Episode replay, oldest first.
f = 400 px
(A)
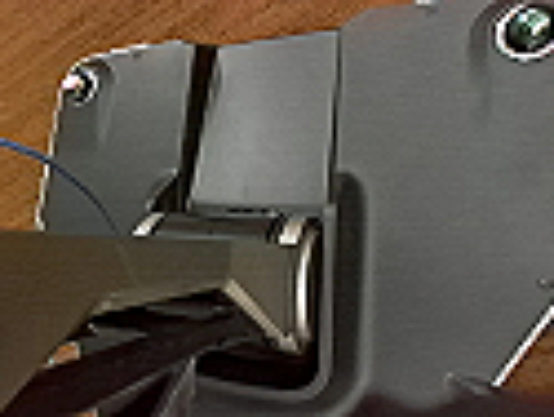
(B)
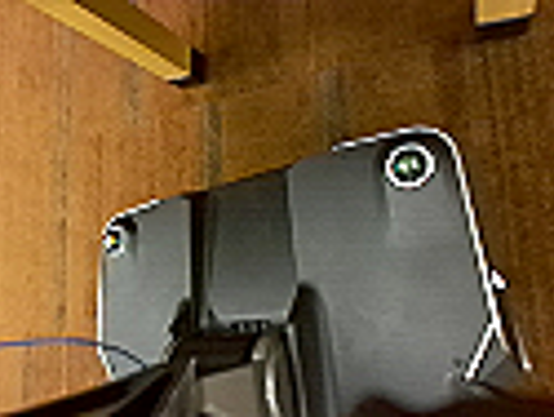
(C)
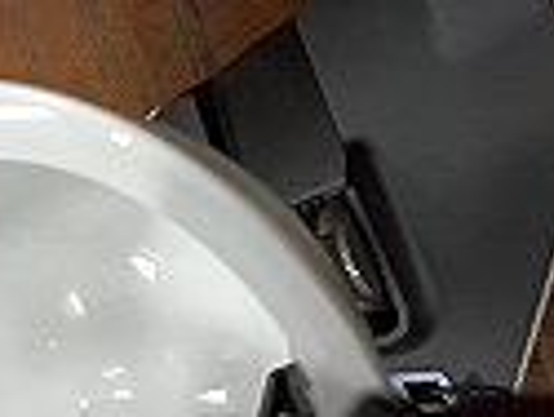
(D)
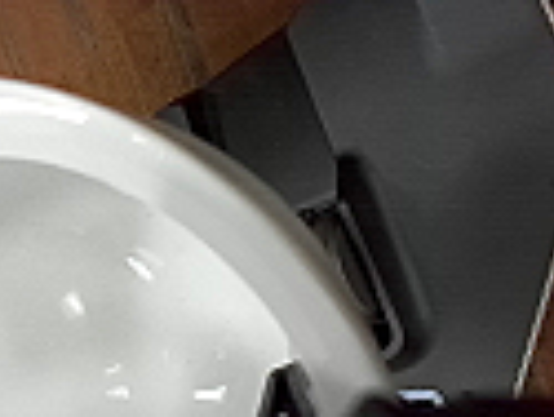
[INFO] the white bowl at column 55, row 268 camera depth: 15.5 cm
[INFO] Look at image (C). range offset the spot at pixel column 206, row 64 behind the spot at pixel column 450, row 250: 45.5 cm
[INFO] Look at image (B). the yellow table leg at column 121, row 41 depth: 81.5 cm
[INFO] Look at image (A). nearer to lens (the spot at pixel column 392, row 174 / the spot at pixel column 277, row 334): The spot at pixel column 277, row 334
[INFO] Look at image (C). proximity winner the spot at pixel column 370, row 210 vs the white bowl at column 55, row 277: The white bowl at column 55, row 277
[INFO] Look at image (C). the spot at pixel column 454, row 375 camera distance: 42.7 cm
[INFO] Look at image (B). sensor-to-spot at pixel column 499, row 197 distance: 70.6 cm
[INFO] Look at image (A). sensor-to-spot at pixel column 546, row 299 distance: 34.7 cm
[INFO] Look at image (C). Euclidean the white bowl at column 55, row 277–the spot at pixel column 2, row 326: 2.9 cm
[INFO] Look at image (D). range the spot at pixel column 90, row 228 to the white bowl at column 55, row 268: 2.4 cm
